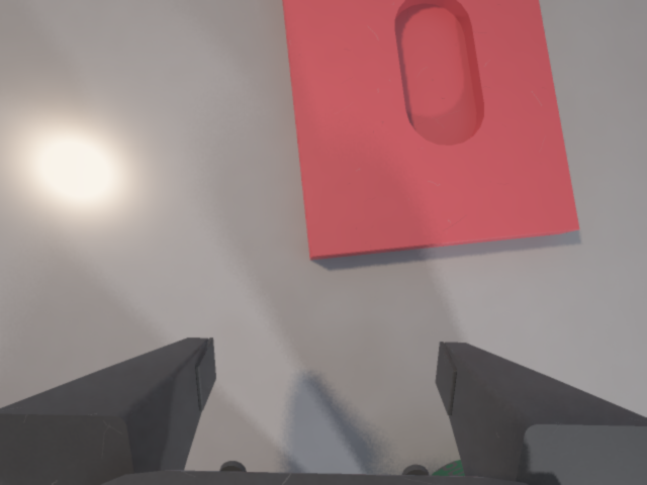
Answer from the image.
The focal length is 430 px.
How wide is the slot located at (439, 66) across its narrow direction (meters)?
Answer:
0.04
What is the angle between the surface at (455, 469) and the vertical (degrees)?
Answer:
2
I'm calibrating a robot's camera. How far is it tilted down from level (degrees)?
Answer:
82
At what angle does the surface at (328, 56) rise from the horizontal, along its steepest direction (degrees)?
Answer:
0
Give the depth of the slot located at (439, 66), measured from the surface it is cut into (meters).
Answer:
0.01
